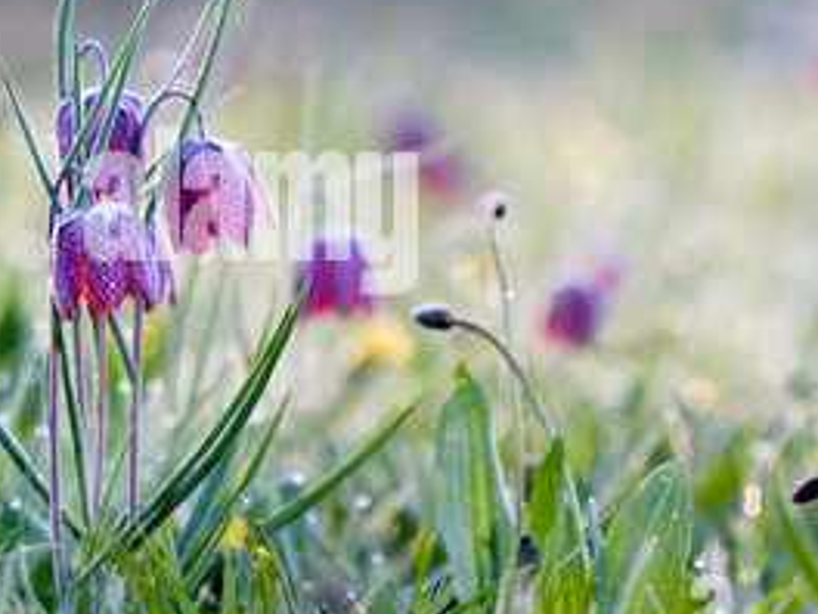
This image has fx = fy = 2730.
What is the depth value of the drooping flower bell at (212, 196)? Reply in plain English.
About 83.8 cm.
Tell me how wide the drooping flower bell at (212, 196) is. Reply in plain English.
Around 3.4 cm, I'd say.
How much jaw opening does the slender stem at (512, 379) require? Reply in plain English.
My estimate is 0.2 cm.
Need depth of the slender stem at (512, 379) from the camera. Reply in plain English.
The depth is 95.2 cm.
